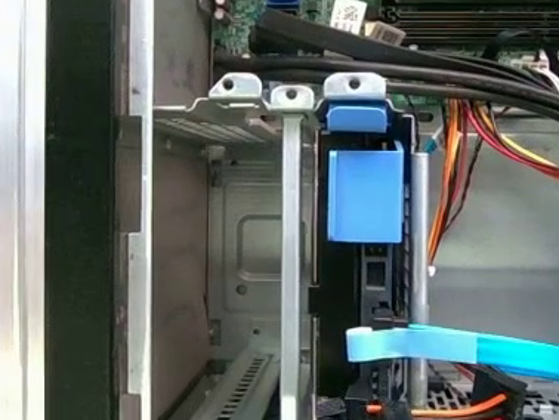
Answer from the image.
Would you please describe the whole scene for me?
The view looks into an open metal chassis, with an empty bay left of centre and a vertical metal bar beside it. To the right of the bar are black and metal parts with a blue plastic piece, and a light blue strip extends to the right edge below it. Black cables run across the top near a green circuit board, and orange, red and yellow wires hang on the right.
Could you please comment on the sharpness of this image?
The image is a little soft, but the main parts are still clear enough to make out.
Is distance camera to the spot at pixel [507, 284] smaller than 600 millimetres? Reply YES or NO.
YES
what is distance of the point at pixel [366, 201] to the camera
Write numbers in words.
One hundred sixty-four millimetres
Does the gap between the lens and the spot at pixel [59, 391] exceed 310 millimetres? Reply YES or NO.
NO
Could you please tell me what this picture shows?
It shows the inside of an open computer-like metal chassis, with metal brackets, blue plastic parts, cables and part of a green circuit board.
